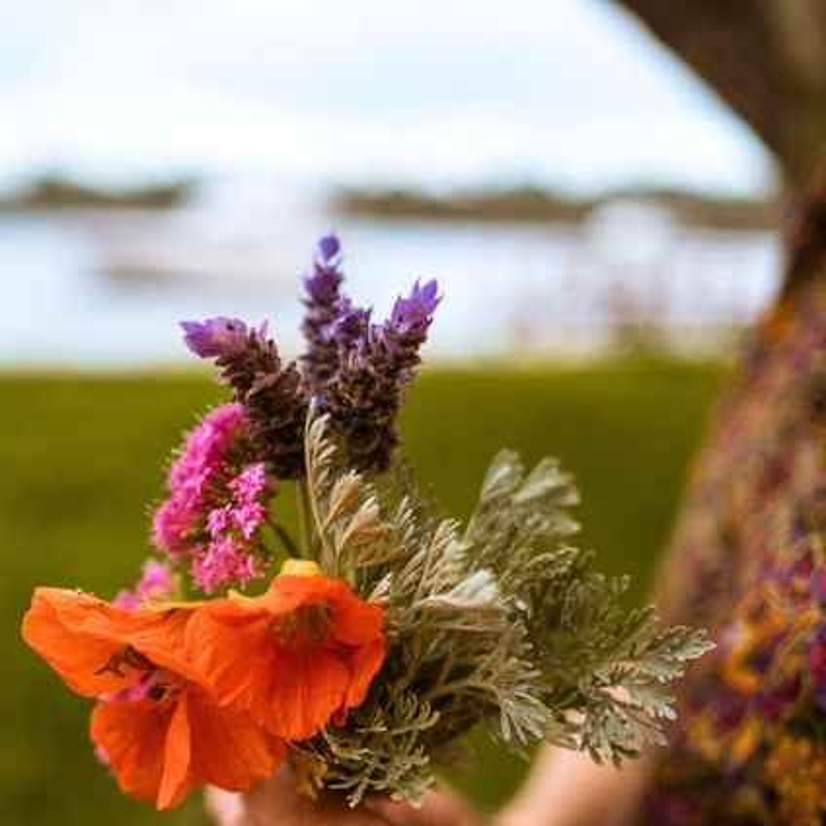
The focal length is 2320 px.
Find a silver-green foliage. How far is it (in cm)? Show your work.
Pixel: (484, 628)
Opposite edges: (312, 542), (671, 717)
Size in pixels = √((671 − 312)² + (717 − 542)²) = 399 px
Physical size ≈ 8.7 cm
Depth = focal length × physical size ÷ size in pixels = 2320 × 8.7 ÷ 399 = 50.6 cm
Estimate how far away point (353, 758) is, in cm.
50.4
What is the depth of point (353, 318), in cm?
50.3
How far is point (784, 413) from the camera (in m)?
0.69
